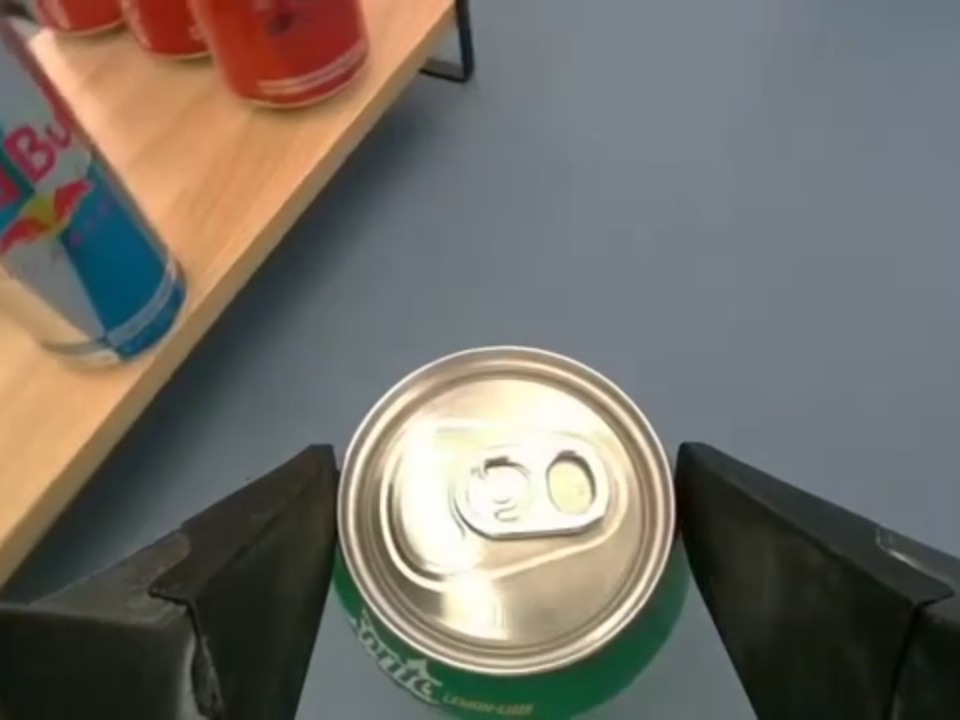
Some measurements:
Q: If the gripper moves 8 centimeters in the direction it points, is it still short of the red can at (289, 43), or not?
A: Yes.
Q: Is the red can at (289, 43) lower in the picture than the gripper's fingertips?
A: No.
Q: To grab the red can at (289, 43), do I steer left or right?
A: left
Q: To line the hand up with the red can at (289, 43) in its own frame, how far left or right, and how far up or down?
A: Left by 7.1 centimeters, then up by 8.8 centimeters.
